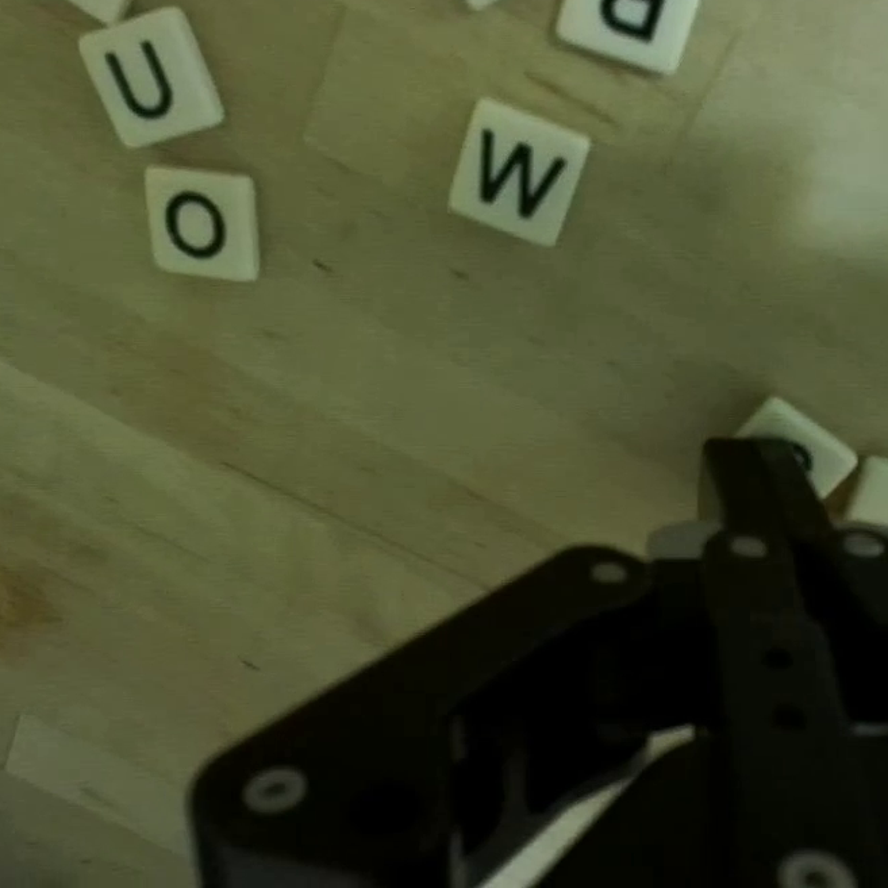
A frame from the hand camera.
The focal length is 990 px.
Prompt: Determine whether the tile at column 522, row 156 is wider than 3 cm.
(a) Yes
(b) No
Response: b

